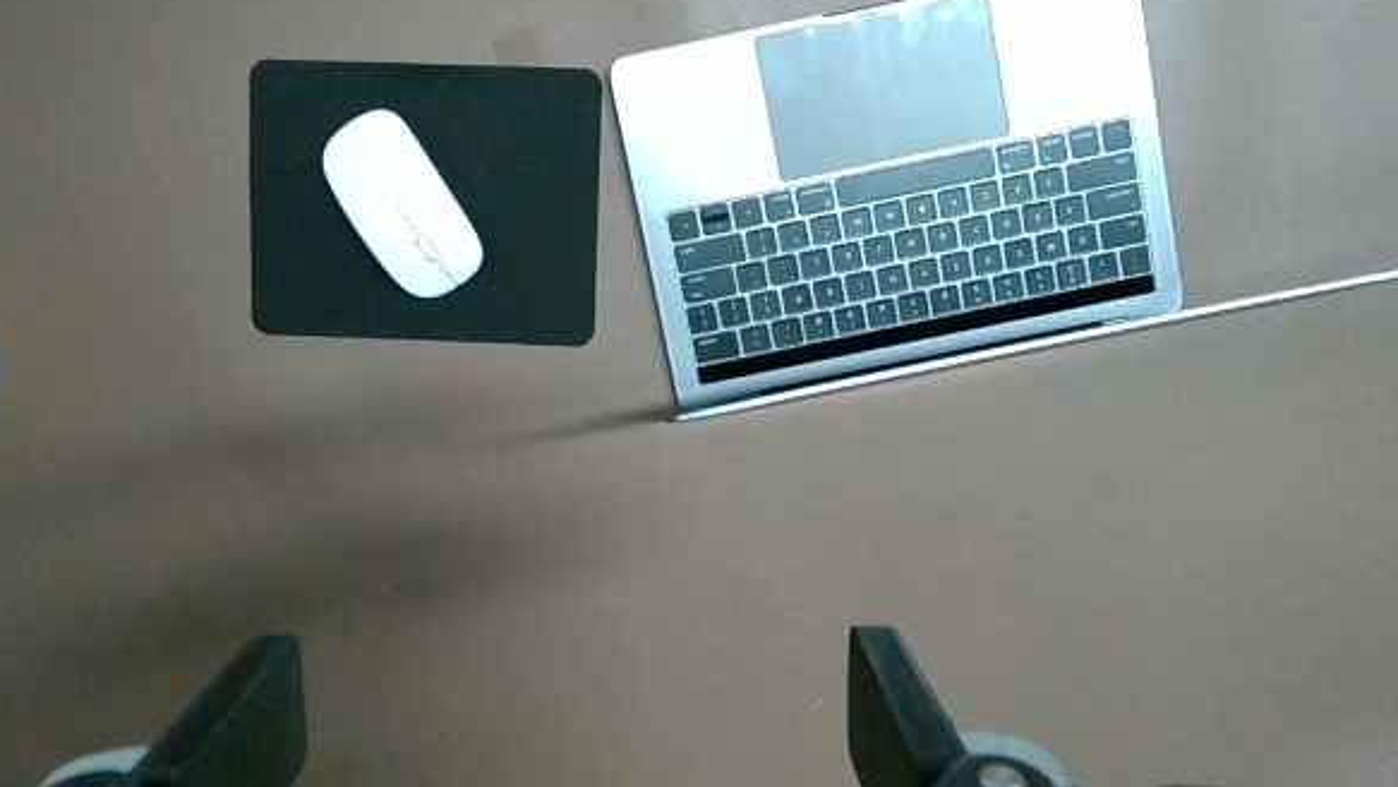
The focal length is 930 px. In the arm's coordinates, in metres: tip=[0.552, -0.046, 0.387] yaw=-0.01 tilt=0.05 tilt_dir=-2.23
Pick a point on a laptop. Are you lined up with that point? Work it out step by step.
Laptop: at (914, 183)
Spot straight below the gripper: (641, 320)
Offset right in the image ≈ 0.158 m
Offset up in the image ≈ 0.078 m
Image right, in the arm's axes = (cos(yaw), sin(yaw)) = (cos(-0.01), sin(-0.01)) = (1.000, -0.010)
Image up, in the arm's axes = (-sin(yaw), cos(yaw)) = (0.010, 1.000)
Move = offset right × image right + offset up × image up = 0.158 × (1.000, -0.010) + 0.078 × (0.010, 1.000) = (0.159, 0.076) m
New position = tip + move = (0.552, -0.046) + (0.159, 0.076) = (0.711, 0.030) m
Distance to move = √(0.159² + 0.076²) = 0.176 m
Lined up (within 0.02 m)? 0.176 ≥ 0.02, so no
